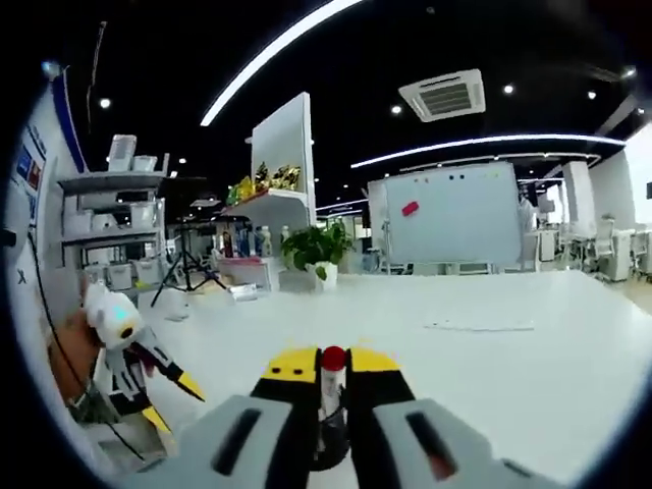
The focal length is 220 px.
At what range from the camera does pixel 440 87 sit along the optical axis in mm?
1613

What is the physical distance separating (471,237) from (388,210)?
0.581 m

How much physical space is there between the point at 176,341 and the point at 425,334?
66.2 cm

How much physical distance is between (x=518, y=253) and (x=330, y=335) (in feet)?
3.772

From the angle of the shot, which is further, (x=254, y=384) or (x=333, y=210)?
(x=333, y=210)

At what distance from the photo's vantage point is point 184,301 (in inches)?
34.09

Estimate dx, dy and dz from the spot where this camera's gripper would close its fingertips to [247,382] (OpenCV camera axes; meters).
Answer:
(-0.175, 0.195, 0.179)

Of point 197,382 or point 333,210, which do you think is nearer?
point 197,382

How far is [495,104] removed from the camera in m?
2.027

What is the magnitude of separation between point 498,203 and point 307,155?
1.236 meters

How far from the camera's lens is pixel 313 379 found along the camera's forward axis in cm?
7.1

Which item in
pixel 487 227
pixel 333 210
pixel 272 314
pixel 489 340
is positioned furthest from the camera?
pixel 333 210

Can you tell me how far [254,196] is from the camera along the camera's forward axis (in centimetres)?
115.8

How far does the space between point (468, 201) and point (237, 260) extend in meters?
1.461

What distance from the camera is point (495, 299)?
0.539 metres

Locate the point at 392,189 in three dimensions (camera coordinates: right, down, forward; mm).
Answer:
(374, -370, 1381)

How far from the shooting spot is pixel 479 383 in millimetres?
226

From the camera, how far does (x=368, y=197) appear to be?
5.547 m

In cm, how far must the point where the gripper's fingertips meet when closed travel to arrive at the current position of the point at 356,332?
41.7

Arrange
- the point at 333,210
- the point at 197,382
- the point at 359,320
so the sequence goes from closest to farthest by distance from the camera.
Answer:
the point at 197,382, the point at 359,320, the point at 333,210

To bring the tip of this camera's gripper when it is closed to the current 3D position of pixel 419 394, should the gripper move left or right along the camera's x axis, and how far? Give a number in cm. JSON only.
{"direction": "right", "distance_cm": 11.2}

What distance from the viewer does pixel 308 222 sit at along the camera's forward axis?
130.5 cm

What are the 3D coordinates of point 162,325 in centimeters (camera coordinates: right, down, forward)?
(-61.8, 28.6, 53.1)

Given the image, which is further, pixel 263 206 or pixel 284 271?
pixel 263 206

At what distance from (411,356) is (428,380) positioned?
0.285 ft

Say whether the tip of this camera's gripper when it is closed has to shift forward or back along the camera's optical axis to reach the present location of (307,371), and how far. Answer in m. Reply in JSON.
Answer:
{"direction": "back", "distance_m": 0.051}

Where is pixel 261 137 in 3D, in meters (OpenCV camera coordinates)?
(-0.655, -0.934, 1.608)
